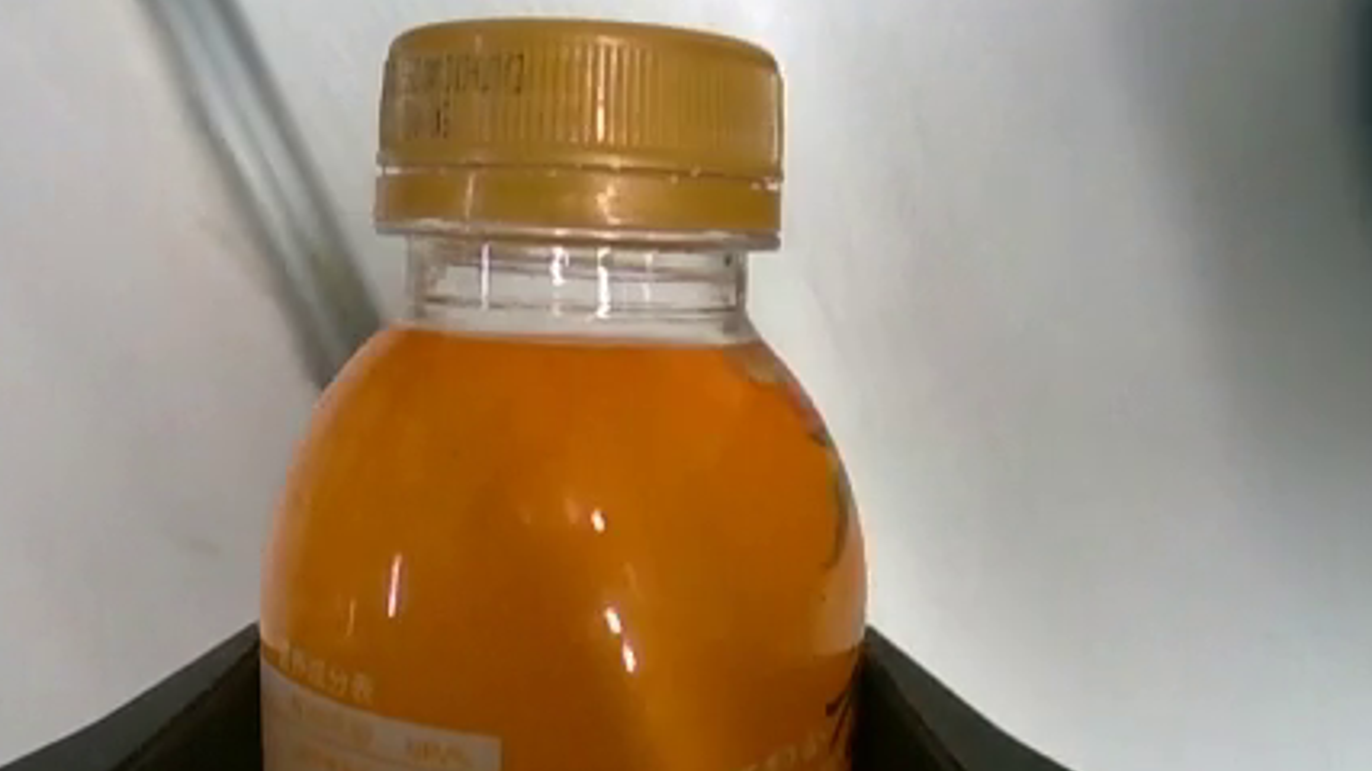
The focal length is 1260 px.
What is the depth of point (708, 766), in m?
0.108
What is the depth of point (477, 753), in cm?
10.5
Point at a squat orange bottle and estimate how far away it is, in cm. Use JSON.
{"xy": [557, 711], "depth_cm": 10.4}
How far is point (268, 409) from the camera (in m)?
0.299
